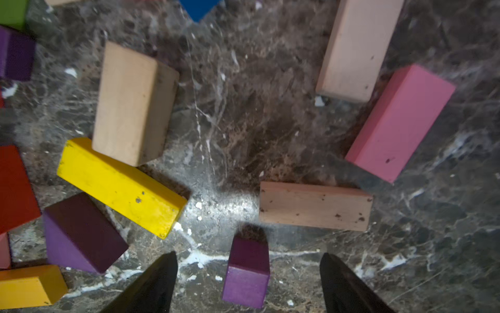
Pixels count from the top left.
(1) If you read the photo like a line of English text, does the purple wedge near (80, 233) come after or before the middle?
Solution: Before
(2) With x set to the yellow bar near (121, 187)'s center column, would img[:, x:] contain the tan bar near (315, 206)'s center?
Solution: Yes
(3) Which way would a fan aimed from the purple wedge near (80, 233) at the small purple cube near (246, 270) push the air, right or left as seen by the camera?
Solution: Right
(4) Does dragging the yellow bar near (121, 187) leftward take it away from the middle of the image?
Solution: Yes
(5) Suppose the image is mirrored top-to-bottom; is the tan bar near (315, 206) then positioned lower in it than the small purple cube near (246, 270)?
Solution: Yes
